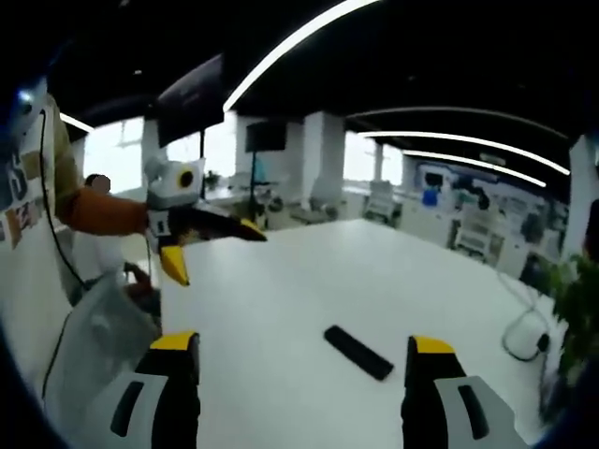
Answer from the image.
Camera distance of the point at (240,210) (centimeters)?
223.0 cm.
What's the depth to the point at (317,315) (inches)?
16.2 in.
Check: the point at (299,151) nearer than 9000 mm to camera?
Yes.
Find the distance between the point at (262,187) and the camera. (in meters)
2.302 m.
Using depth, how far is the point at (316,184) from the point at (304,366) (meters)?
2.622 m.
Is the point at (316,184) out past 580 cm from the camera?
No.
